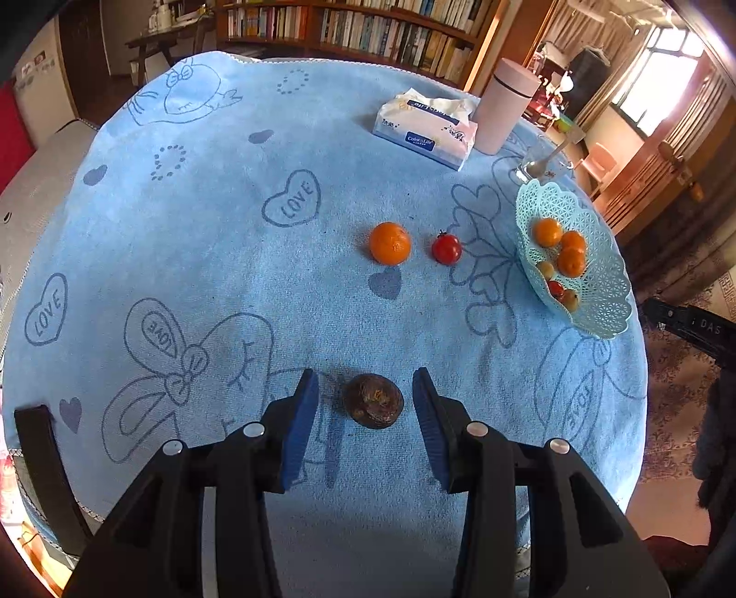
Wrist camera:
**Question:** Using the camera axes x right, y down, z forward, what are the x, y, z coordinates of the tissue pack in m?
**Answer:** (0.062, -0.223, 0.301)

